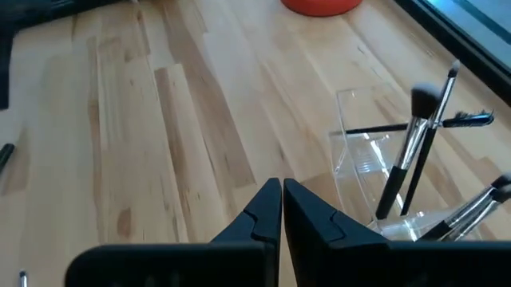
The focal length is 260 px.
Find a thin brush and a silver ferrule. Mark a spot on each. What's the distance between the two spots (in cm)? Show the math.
Thin brush: pixel (444, 102), depth ≈ 19.4 cm
Silver ferrule: pixel (417, 124), depth ≈ 20.7 cm
Offset in the image plane ≈ 2.0 cm
Depth offset = 20.7 − 19.4 = 1.3 cm
Total distance = √(offset in the image plane² + depth offset²) = √(2.0² + 1.3²) = 2.4 cm
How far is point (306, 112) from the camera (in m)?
0.335
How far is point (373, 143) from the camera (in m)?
0.304
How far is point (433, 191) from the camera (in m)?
0.271
